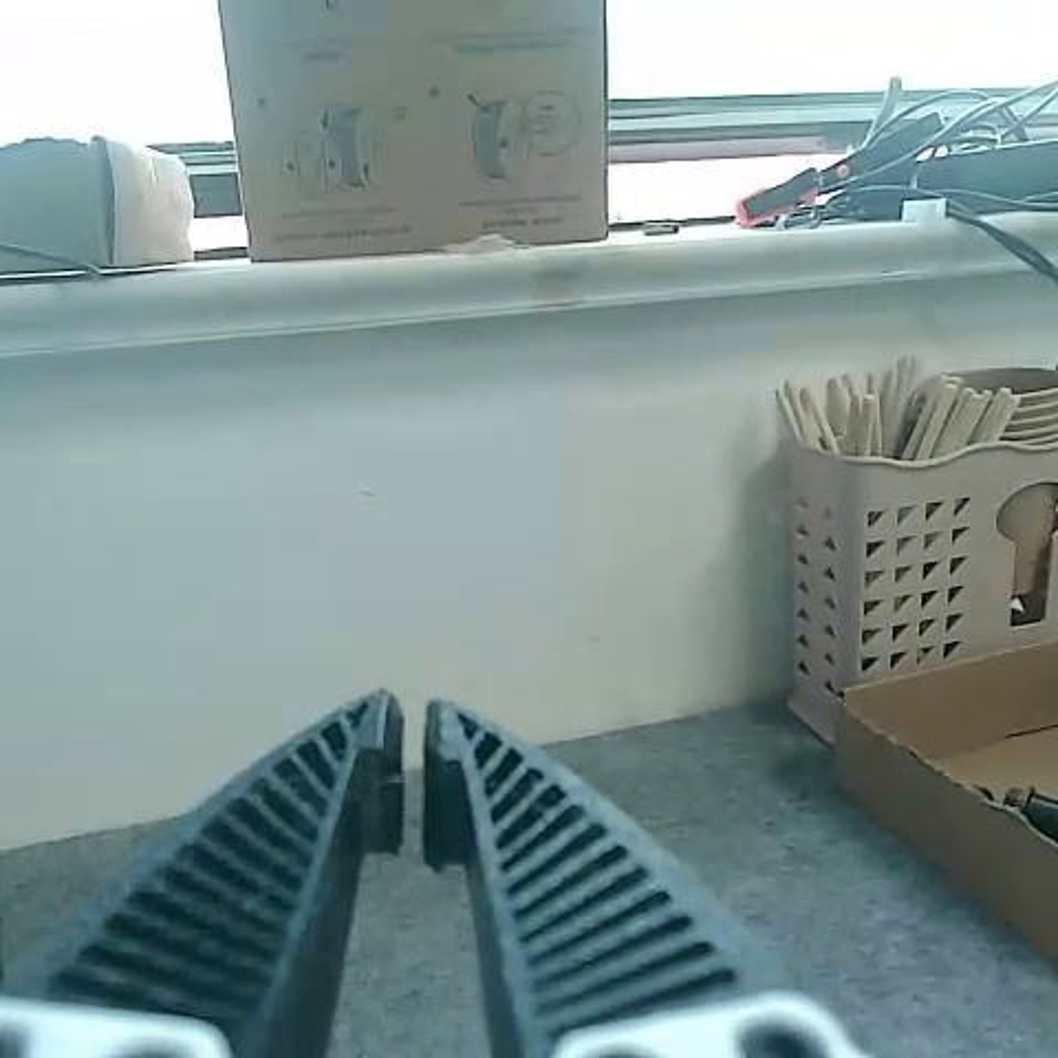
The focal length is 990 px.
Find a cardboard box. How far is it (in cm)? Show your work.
Position in the image: (402, 126)
Edge pixels: (234, 130), (605, 130)
Size in pixels = 605 - 234 = 371 px
Physical size ≈ 16.2 cm
Distance from the camera = focal length × physical size / size in pixels = 990 × 16.2 / 371 = 43.2 cm
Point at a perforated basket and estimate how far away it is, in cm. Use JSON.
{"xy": [902, 549], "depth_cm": 51.4}
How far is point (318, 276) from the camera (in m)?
0.432
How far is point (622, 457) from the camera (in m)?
0.537
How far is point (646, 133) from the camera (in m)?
0.579
